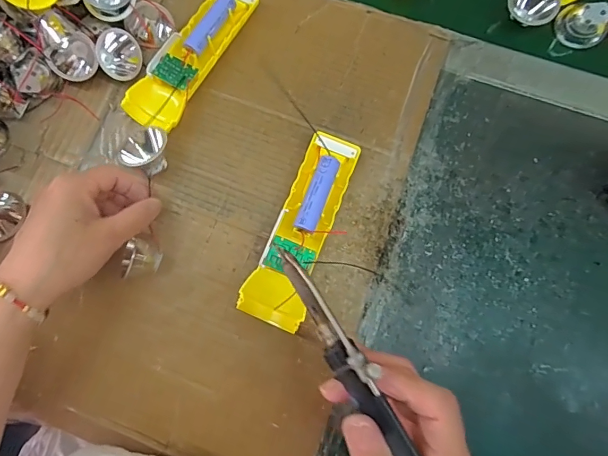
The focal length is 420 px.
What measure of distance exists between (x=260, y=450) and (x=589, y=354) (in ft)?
0.863

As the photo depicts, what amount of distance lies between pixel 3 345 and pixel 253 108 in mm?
256

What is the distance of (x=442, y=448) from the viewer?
0.235 meters

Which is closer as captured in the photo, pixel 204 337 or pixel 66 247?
pixel 66 247

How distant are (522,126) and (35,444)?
20.78 inches

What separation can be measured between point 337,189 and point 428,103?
0.387 feet

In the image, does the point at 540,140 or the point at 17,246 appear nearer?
the point at 17,246

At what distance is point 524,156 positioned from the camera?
1.244 ft

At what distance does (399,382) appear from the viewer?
237 mm

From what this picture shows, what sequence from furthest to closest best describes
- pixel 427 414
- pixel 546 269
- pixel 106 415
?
1. pixel 546 269
2. pixel 106 415
3. pixel 427 414

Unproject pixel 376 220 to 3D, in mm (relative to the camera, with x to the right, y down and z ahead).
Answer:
(59, -8, 361)

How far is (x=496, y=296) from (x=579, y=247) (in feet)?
0.259

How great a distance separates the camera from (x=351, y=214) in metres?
0.360

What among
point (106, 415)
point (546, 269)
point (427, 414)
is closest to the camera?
point (427, 414)

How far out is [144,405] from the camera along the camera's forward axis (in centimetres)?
32.4

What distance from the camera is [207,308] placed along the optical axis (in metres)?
0.339

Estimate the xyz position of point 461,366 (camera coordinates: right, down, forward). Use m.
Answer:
(0.122, 0.107, 0.356)

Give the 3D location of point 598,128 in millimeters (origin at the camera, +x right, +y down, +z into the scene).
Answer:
(247, -87, 377)

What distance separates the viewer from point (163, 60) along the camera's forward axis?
0.337 meters

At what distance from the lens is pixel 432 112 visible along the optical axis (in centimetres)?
38.1

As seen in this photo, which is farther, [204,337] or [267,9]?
[267,9]

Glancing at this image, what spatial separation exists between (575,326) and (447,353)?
4.02 inches

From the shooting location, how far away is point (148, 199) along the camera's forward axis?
312mm
